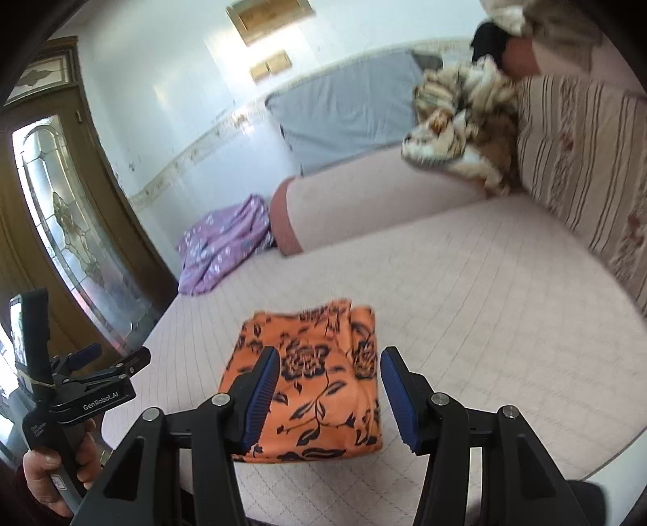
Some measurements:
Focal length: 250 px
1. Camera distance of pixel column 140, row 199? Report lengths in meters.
1.060 meters.
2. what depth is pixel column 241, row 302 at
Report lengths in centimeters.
67.3 centimeters.
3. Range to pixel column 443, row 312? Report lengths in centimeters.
37.7 centimeters.
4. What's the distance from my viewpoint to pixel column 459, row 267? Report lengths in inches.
17.4 inches.
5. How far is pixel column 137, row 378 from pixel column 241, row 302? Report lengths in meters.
0.424 meters.
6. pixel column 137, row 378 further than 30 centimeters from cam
Yes.
